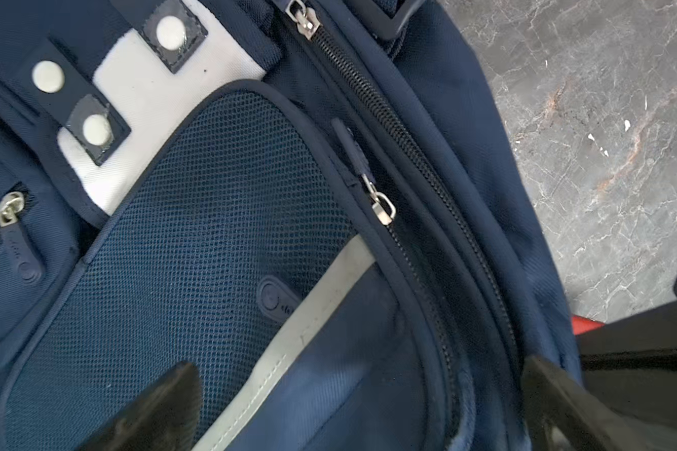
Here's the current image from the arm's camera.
If a hook dragged the zipper @ column 12, row 204 horizontally until it lined up with the picture's centre, would it move right or left? Return JSON.
Answer:
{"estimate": "right"}
If one arm comes in from the left edge of the photo and another from the right, which arm is nearer to the backpack @ column 201, row 166, right or left? Return JSON.
Answer:
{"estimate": "left"}
